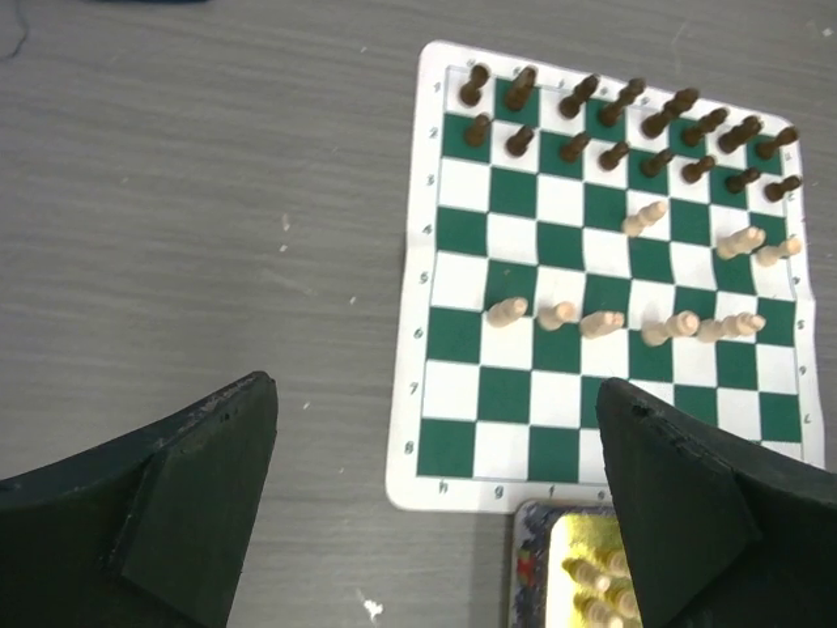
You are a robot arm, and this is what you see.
Does the small cream pawn near [769, 254] lie closer than 20 cm to the tips of the claw?
Options: Yes | No
No
Going 41 cm along the direction the fingers point: short of the green-and-white chequered board near [515, 219] still?
Options: No | Yes
No
What left-right shift would put the TCP in line with the green-and-white chequered board near [515, 219]?
Options: left by 5.4 cm | right by 5.4 cm
right by 5.4 cm
